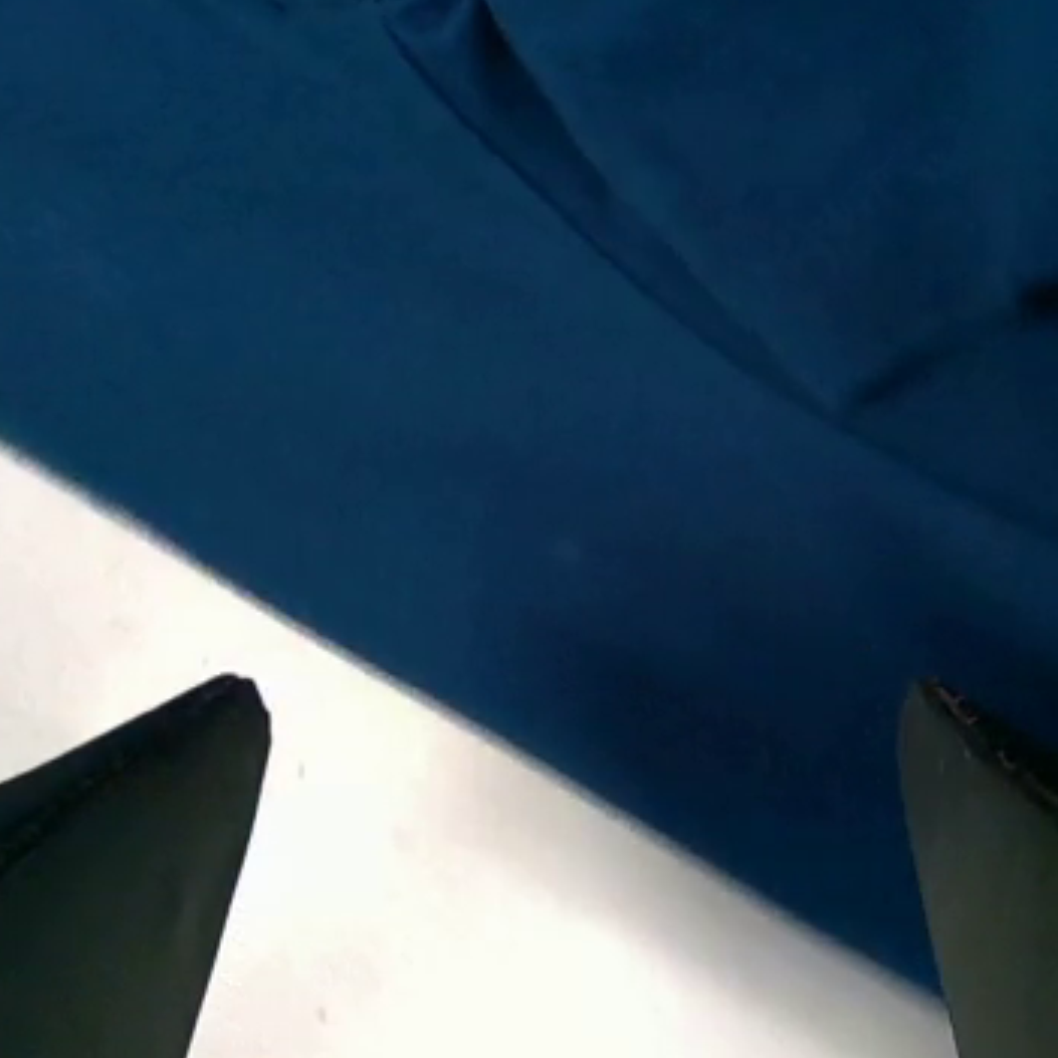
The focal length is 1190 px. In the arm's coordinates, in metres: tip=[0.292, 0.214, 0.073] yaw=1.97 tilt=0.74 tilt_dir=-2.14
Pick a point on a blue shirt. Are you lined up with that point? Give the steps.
Blue shirt: at (872, 284)
Where the gripper would land if lowered straight down: (751, 584)
Gap right in the picture ≈ 0.019 m
Gap up in the picture ≈ 0.050 m
Picture right, in the arm's axes = (cos(yaw), sin(yaw)) = (cos(1.97), sin(1.97)) = (-0.389, 0.921)
Picture up, in the arm's axes = (-sin(yaw), cos(yaw)) = (-0.921, -0.389)
Move = gap right × picture right + gap up × picture up = 0.019 × (-0.389, 0.921) + 0.050 × (-0.921, -0.389) = (-0.053, -0.002) m
Target = tip + move = (0.292, 0.214) + (-0.053, -0.002) = (0.239, 0.212) m
Length of the move = √((-0.053)² + (-0.002)²) = 0.053 m
Lined up (within 0.02 m)? 0.053 ≥ 0.02, so no
